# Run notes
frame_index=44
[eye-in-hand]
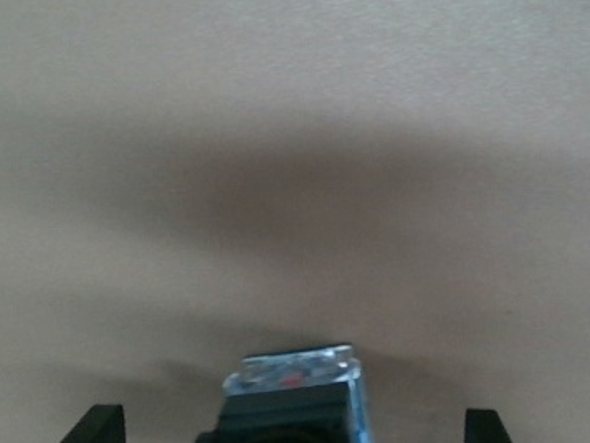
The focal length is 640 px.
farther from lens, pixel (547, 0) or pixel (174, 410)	Pixel (174, 410)
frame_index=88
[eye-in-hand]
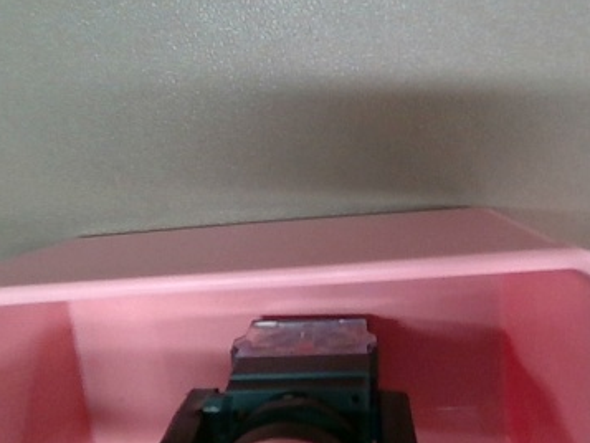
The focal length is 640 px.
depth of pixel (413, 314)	18.3cm
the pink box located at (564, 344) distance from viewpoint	13.6cm
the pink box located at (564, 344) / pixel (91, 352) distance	13.5cm
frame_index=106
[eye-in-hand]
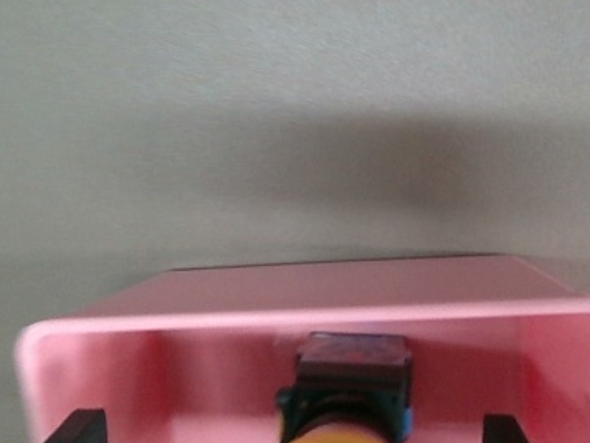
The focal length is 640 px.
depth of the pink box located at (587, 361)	16.6cm
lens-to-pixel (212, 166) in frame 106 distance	22.0cm
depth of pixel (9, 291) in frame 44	19.1cm
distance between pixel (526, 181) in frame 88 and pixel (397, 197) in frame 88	3.6cm
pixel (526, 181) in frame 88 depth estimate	17.2cm
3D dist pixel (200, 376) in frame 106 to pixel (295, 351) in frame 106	3.5cm
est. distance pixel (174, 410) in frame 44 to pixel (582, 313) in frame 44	12.2cm
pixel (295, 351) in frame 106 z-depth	22.7cm
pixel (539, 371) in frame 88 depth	15.5cm
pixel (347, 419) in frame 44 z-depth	15.1cm
